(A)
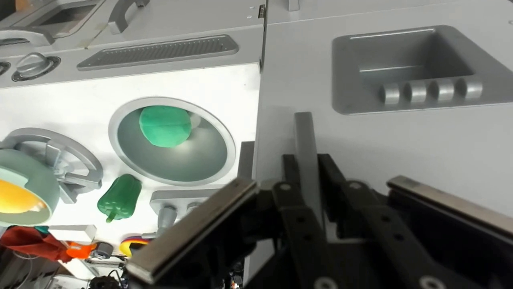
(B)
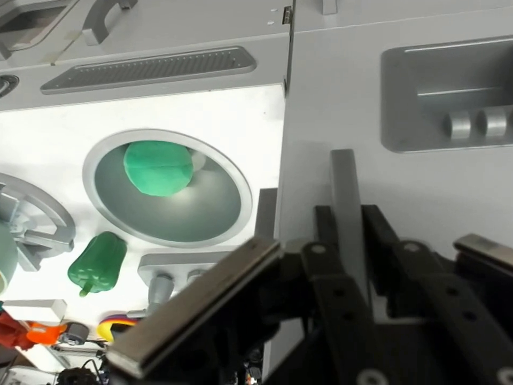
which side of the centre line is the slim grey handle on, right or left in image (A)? left
